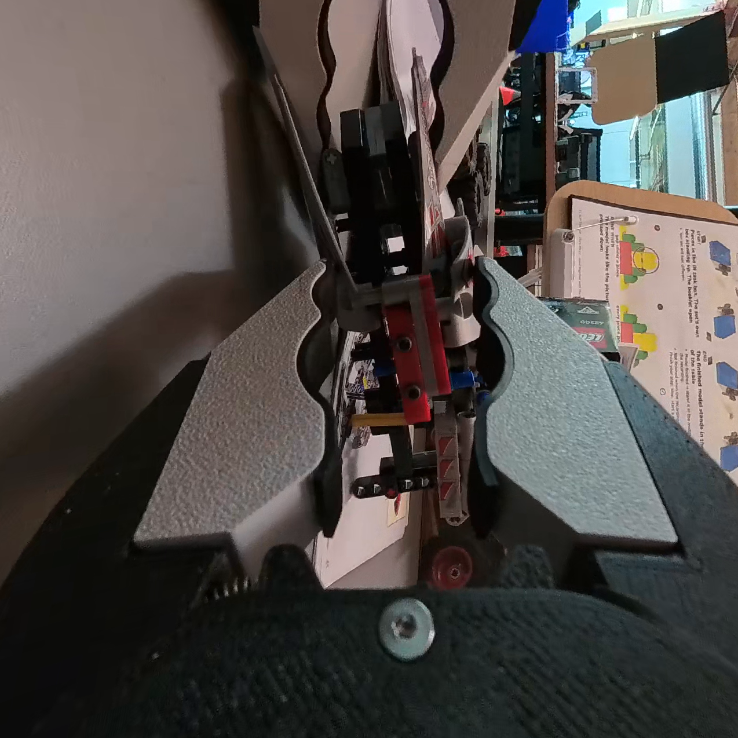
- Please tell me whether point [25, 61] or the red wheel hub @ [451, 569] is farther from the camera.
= red wheel hub @ [451, 569]
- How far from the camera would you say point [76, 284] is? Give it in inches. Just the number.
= 4.2
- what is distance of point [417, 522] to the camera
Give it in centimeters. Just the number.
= 36.4
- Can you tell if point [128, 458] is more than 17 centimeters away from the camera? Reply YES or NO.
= NO
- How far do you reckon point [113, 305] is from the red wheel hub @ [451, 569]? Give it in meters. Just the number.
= 0.318
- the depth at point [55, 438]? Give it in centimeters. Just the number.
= 10.8
